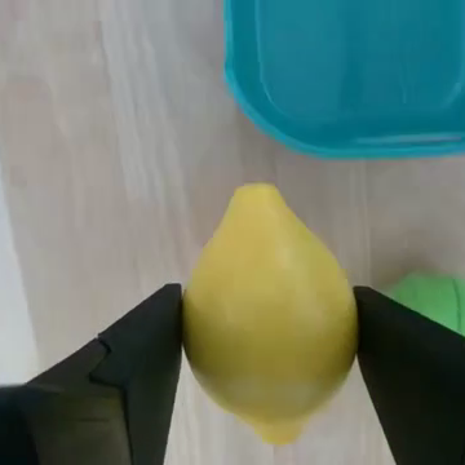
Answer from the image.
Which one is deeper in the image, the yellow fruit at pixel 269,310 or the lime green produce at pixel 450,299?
The lime green produce.
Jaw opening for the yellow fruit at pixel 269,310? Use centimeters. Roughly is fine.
About 4 cm.
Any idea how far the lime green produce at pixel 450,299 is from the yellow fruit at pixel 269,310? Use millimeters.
About 81 mm.
